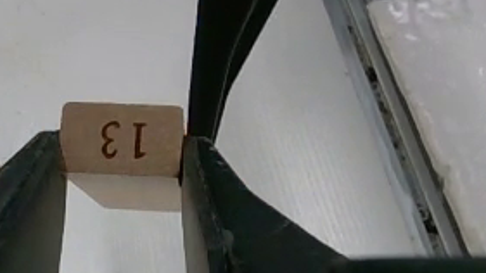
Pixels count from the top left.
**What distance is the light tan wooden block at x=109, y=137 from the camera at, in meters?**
About 0.139 meters

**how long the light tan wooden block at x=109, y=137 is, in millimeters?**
About 25 millimeters

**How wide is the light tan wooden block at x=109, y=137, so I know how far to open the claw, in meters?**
About 0.014 meters

